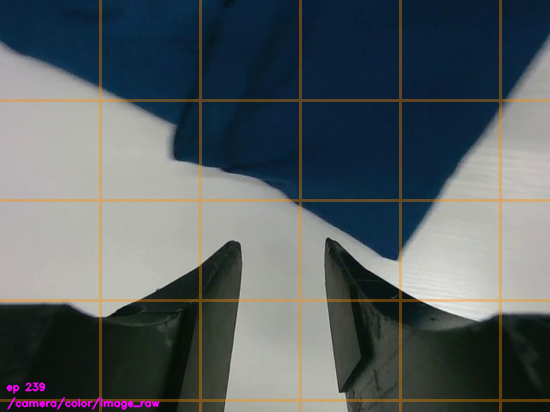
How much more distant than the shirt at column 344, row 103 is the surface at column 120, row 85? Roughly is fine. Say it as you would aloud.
Five centimetres.

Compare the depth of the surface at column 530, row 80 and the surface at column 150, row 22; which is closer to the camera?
The surface at column 530, row 80.

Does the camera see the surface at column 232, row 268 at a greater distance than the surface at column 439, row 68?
Nope.

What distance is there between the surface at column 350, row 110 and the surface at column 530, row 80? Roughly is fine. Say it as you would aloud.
Eleven centimetres.

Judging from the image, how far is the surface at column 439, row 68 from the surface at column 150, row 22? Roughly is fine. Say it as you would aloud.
Twenty-two centimetres.

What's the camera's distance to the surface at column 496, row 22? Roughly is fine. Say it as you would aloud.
Twenty centimetres.

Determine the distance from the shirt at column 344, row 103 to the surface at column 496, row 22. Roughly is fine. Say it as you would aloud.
Ten centimetres.

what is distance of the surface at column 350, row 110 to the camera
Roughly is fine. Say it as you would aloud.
Twenty-three centimetres.

